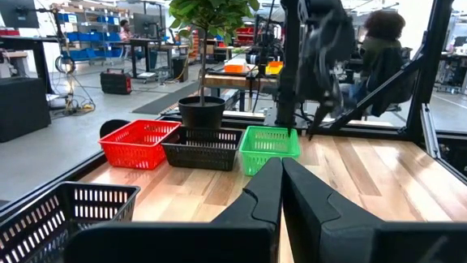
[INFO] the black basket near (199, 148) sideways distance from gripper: 0.136 m to the left.
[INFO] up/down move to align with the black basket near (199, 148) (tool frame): 0.168 m down.
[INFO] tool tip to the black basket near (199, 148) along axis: 0.382 m.
